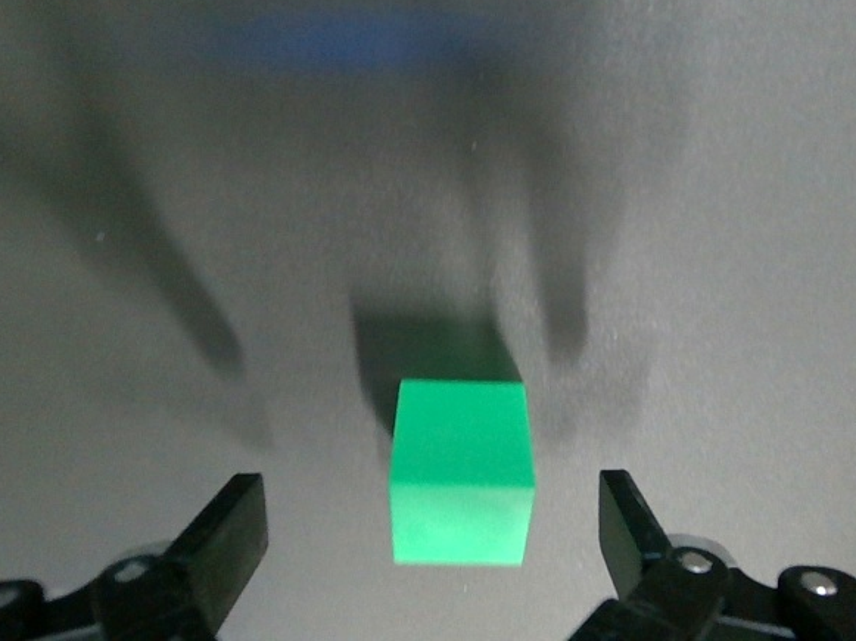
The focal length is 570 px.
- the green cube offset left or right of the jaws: 0.3 inches to the right
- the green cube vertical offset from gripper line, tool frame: 0.9 inches up
